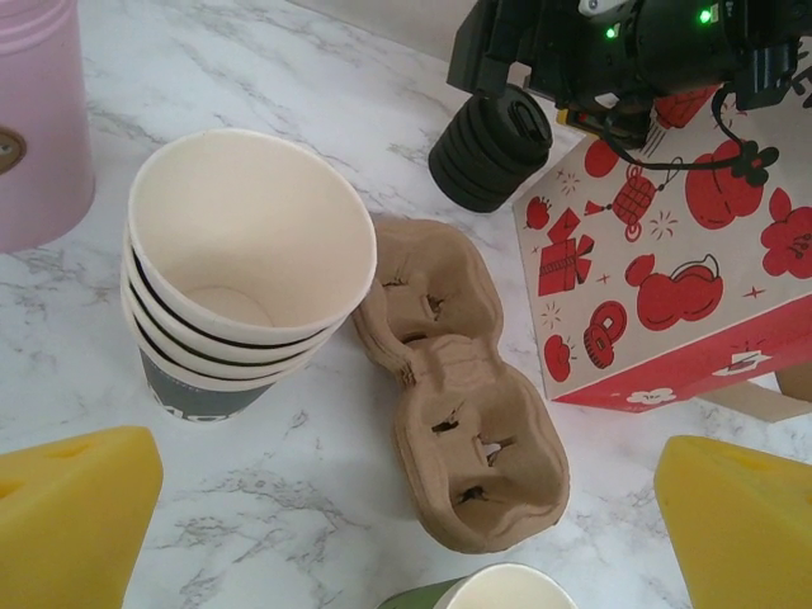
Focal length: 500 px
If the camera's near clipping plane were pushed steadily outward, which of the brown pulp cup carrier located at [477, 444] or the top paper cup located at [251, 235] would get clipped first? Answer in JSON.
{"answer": "the top paper cup"}
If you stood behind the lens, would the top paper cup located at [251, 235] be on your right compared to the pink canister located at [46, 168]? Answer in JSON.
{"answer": "yes"}
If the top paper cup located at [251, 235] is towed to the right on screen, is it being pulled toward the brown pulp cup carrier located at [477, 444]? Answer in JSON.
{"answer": "yes"}
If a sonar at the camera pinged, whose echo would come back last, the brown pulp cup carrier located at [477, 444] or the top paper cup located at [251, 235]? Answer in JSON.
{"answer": "the brown pulp cup carrier"}
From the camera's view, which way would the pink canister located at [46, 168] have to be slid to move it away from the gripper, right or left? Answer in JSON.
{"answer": "left"}
